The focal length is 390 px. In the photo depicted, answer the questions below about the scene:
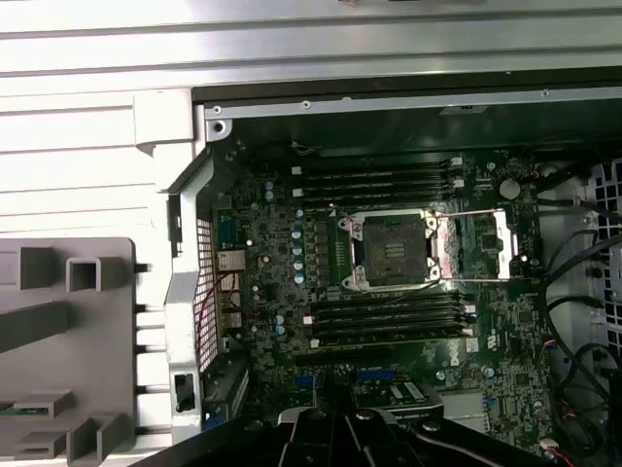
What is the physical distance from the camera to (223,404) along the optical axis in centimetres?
25.0

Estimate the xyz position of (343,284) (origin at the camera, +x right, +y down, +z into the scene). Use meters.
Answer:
(0.032, 0.043, 0.362)

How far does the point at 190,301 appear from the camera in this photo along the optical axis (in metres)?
0.210

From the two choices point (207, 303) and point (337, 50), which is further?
point (337, 50)

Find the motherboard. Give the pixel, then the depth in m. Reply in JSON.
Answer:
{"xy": [283, 292], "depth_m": 0.361}

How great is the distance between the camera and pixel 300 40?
0.384 metres

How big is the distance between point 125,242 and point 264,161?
158 mm

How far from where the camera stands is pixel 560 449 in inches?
14.03

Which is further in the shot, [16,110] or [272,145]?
[16,110]

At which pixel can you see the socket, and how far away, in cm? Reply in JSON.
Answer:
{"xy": [392, 244], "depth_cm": 36.3}

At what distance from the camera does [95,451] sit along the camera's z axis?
1.123ft

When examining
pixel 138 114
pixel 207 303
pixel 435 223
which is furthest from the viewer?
pixel 435 223

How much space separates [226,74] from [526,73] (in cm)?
27.4

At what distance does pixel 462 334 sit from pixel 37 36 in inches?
19.80

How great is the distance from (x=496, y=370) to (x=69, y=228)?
1.436ft

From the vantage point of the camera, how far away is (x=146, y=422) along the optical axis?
374mm

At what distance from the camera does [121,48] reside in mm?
382

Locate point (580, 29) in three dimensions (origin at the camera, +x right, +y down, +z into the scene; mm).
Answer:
(272, -210, 383)

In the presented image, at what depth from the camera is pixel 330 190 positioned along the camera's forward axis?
0.362m
